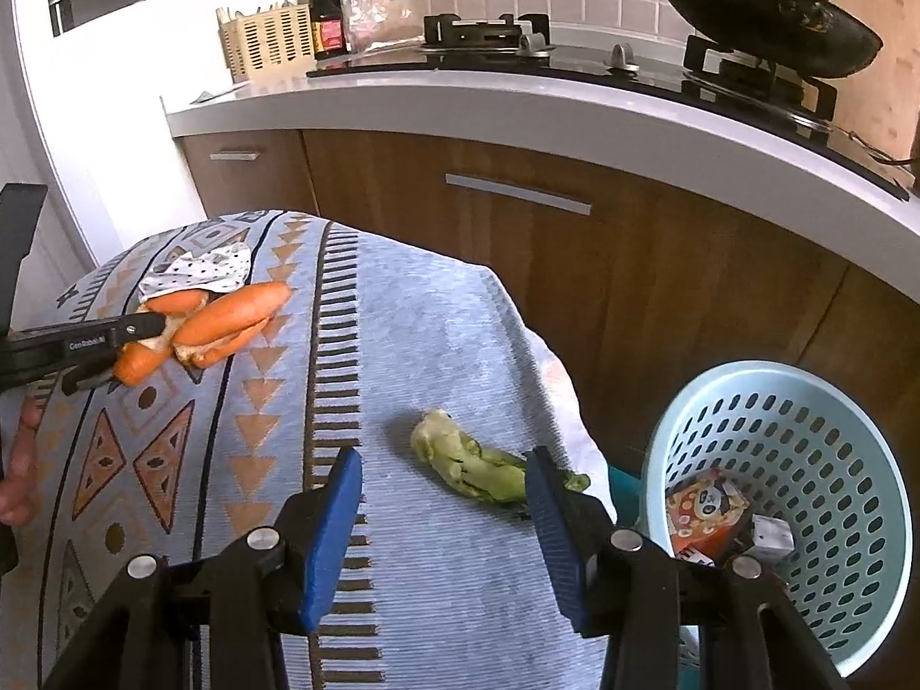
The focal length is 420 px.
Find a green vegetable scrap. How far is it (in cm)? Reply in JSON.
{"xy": [469, 461], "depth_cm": 18.1}
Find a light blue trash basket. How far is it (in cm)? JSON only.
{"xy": [785, 385], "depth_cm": 28.2}
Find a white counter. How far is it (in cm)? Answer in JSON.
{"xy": [586, 110], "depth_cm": 26.0}
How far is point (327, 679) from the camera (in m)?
0.130
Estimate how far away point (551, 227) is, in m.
0.365
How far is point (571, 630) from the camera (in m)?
0.141
